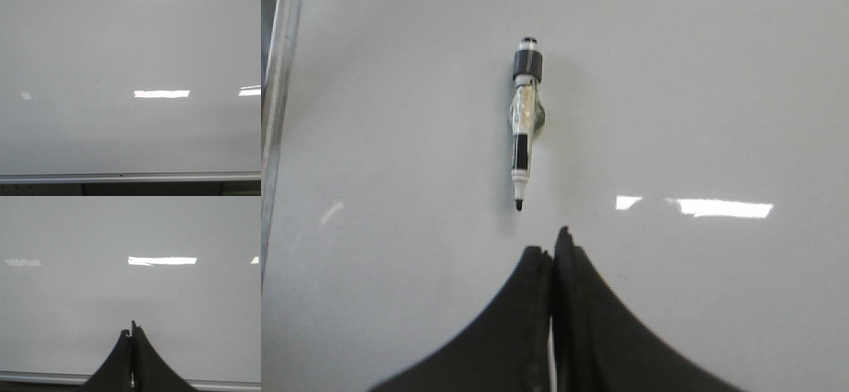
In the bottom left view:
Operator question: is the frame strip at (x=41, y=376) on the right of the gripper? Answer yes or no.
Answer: no
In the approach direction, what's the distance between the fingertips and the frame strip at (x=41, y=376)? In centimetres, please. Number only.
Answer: 19.5
